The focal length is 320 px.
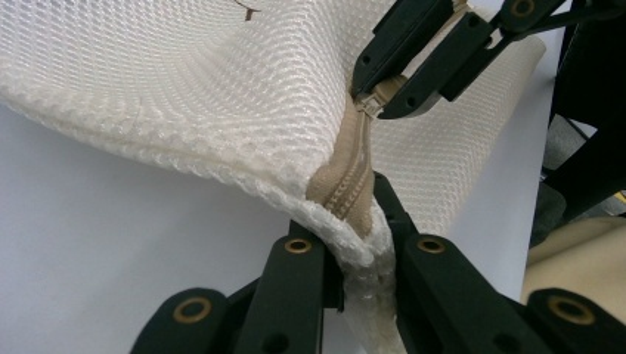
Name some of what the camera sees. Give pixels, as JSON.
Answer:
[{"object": "beige zipper", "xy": [347, 176]}]

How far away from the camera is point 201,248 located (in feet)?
0.443

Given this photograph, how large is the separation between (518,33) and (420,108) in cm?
3.4

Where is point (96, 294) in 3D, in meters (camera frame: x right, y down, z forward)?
(-0.080, 0.043, 0.117)

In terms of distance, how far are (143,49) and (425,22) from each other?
10.9 cm

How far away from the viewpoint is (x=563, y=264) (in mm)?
195

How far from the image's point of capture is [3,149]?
0.135 m

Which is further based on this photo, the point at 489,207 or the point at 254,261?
the point at 489,207

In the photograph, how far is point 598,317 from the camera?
1.85 inches

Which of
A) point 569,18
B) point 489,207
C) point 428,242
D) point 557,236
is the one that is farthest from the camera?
point 557,236

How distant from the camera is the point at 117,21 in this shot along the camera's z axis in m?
0.130

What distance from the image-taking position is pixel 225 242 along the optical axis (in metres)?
0.139

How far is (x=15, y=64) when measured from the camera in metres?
0.104

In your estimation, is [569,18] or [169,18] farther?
[169,18]

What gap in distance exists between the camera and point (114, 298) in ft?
0.388

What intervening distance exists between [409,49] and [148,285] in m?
0.127

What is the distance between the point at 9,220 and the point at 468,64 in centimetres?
17.4

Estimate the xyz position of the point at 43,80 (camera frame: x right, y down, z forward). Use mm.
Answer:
(-87, -31, 103)
